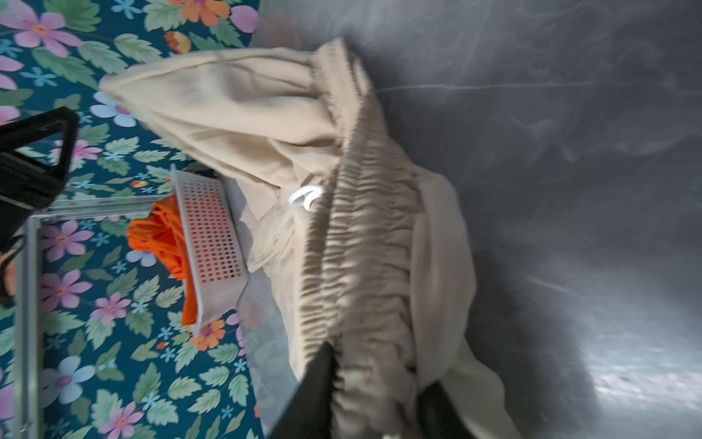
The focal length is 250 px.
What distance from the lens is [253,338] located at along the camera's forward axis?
59.9cm

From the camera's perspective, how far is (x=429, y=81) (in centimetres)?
17.6

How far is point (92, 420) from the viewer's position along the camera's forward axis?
54.6cm

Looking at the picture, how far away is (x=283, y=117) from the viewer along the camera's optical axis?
211 millimetres

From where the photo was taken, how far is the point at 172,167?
571 millimetres

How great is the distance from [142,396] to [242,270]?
399 mm

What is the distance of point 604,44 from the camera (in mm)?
109

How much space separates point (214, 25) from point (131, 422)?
0.826m

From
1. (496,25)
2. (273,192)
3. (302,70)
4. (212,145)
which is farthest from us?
(273,192)

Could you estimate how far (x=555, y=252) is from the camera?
0.132m

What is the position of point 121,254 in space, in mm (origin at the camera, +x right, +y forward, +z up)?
(-683, 679, -109)

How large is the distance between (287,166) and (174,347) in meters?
0.723

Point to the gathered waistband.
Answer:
[361, 247]

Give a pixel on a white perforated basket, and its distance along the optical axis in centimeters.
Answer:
(212, 235), 55.5 centimeters

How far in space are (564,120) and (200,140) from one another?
0.294 m

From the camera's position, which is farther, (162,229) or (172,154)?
(172,154)

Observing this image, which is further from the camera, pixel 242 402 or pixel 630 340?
pixel 242 402

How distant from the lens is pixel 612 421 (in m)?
0.122

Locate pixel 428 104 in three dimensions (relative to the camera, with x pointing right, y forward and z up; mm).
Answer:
(44, 178, 73)
